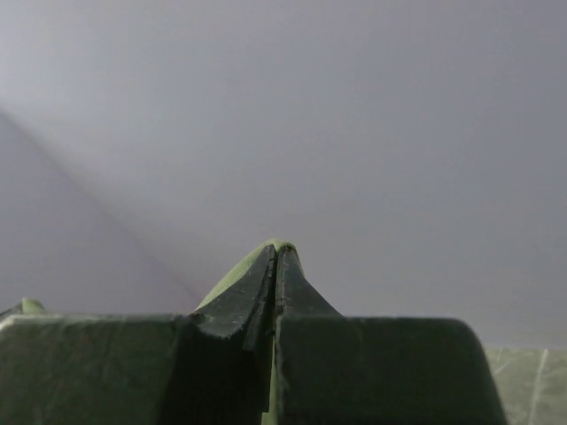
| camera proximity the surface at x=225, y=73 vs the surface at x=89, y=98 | the surface at x=225, y=73 |
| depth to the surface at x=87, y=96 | 24.8 inches |
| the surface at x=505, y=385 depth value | 23.7 inches |
